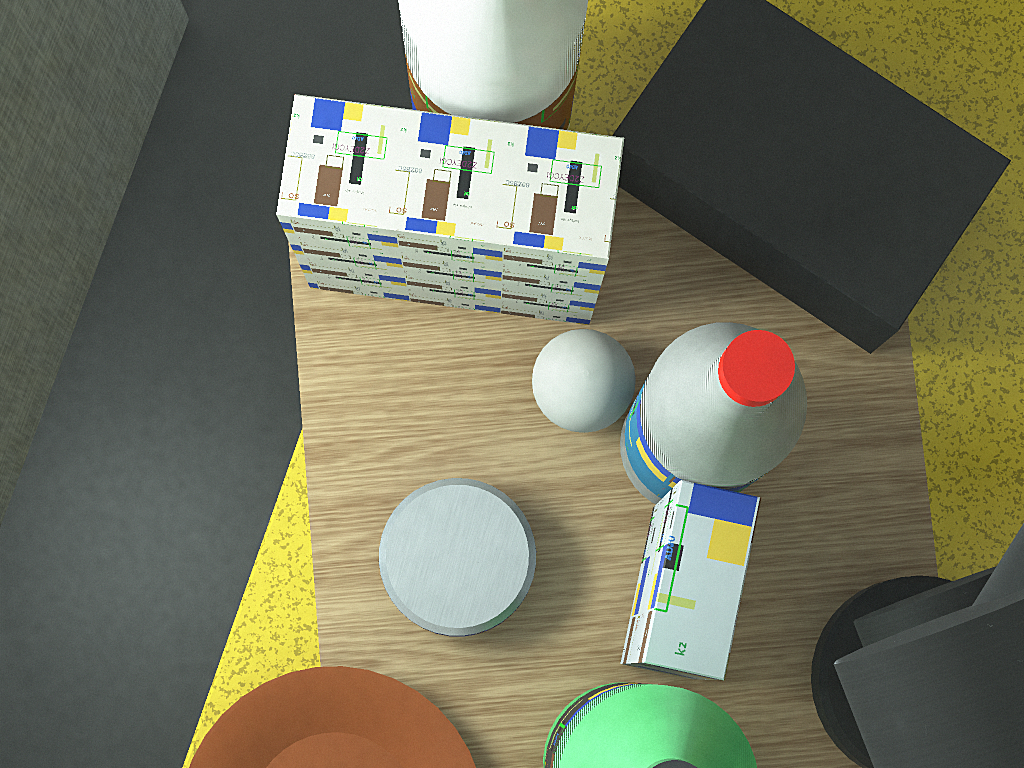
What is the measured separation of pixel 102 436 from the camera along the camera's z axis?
6.107ft

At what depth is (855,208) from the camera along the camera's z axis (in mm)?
1080

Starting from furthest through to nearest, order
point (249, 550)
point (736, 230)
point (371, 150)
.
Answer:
point (249, 550), point (736, 230), point (371, 150)

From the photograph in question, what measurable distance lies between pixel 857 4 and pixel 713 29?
13.1cm

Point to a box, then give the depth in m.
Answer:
(691, 582), 0.967 m

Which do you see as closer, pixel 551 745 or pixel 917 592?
pixel 551 745

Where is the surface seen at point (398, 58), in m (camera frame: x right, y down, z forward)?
(-0.106, -0.305, 1.914)

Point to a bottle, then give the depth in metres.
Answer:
(714, 411), 0.907 metres

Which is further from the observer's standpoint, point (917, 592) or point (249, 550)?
point (249, 550)

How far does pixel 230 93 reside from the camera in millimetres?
1908

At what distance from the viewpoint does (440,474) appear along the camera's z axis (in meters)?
1.140

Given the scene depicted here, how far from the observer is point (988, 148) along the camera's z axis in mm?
1086

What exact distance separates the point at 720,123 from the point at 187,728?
3.126 ft

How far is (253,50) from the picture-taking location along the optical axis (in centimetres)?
191.4

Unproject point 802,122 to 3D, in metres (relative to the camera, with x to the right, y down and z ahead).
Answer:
(0.154, -0.139, 1.086)

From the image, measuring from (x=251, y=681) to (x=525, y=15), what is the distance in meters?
0.420

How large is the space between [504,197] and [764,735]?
1.150 ft

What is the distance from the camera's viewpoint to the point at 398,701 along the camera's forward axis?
1106 mm

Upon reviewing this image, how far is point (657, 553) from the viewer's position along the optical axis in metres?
1.024
